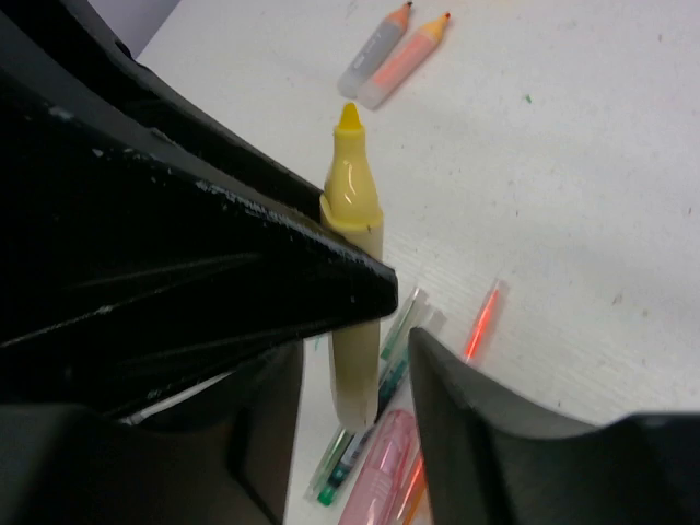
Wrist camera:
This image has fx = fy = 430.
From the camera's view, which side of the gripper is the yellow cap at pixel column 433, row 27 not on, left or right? left
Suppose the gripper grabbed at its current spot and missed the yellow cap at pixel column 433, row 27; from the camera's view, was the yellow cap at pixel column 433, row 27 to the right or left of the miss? right
